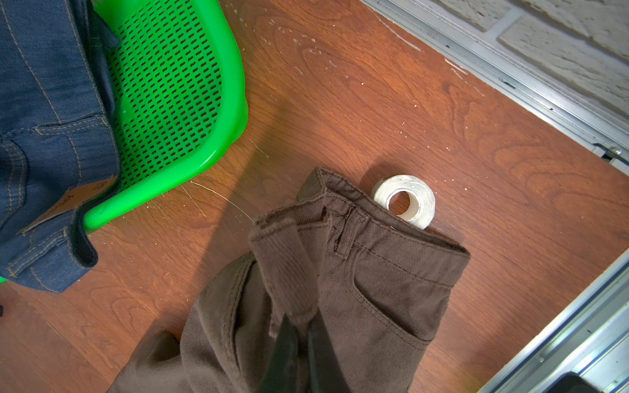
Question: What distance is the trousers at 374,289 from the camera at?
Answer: 22.0 cm

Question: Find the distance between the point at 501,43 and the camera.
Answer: 22.0 cm

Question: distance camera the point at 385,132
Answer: 22.4 cm

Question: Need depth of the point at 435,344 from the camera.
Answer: 23.5 cm

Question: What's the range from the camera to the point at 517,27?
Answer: 20.4 cm

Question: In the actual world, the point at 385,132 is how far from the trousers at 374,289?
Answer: 14.8 cm

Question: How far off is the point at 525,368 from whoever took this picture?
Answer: 23.0 cm

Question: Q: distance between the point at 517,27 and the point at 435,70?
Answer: 8.0 cm

